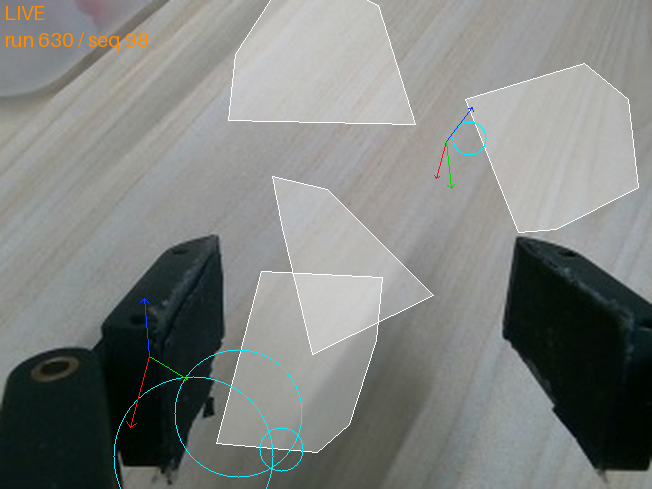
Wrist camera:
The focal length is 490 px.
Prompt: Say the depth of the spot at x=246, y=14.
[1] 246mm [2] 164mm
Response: 2

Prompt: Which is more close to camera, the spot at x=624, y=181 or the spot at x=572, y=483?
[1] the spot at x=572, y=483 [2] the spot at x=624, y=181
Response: 1

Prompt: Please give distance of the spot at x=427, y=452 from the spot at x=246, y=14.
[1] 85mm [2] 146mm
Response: 2

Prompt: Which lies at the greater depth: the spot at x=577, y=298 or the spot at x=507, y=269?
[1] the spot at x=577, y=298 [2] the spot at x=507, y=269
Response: 2

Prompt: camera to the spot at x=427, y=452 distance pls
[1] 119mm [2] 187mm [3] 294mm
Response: 1

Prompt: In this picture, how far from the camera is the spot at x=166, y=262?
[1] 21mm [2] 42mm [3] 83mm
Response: 3

